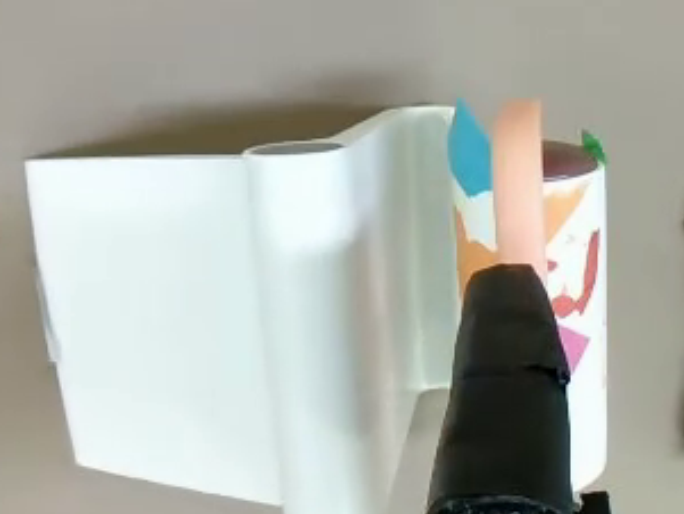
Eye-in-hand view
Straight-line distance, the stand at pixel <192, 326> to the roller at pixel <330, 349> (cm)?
~4.7 cm

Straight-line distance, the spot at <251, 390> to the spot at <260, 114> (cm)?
~9.7 cm

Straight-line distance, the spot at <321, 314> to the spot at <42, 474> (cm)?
~13.6 cm

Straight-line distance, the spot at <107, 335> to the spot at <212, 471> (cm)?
~5.1 cm

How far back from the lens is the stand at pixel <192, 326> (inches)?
~8.9 in

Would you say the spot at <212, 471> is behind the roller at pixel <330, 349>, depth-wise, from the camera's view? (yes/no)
yes

